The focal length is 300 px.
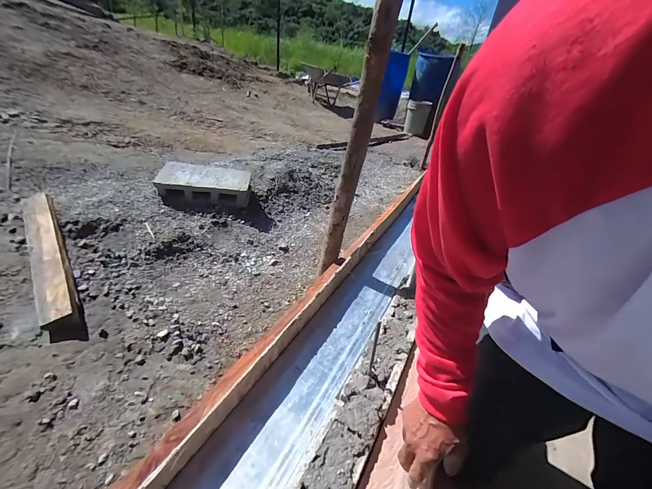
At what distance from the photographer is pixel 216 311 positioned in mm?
1001

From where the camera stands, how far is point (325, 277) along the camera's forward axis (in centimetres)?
88.0

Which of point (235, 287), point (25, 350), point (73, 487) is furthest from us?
point (235, 287)

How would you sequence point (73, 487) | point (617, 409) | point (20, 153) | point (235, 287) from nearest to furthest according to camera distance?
point (617, 409) → point (73, 487) → point (235, 287) → point (20, 153)

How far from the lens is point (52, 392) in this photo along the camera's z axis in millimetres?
701

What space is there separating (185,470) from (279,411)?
0.171 metres

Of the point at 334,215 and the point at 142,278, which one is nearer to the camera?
the point at 334,215

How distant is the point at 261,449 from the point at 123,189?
1.256m

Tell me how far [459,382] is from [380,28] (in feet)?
2.281

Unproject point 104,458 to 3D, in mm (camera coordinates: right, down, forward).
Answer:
(-470, 455, 643)

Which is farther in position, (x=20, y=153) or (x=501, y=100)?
(x=20, y=153)

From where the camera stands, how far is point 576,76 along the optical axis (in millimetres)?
138

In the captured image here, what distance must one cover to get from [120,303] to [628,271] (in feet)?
3.686

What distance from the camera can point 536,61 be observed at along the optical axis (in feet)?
0.487

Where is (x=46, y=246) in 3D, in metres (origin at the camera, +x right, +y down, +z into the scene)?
(-0.892, 0.007, 0.966)

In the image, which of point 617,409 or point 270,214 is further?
point 270,214

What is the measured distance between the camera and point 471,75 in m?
0.182

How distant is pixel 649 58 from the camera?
120mm

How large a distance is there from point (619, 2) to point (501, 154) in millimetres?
71

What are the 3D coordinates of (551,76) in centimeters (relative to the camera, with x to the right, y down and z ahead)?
(10.8, -8.1, 14.5)

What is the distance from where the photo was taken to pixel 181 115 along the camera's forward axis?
98.01 inches

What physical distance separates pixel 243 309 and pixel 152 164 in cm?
106.7

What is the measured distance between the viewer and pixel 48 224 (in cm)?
102.0
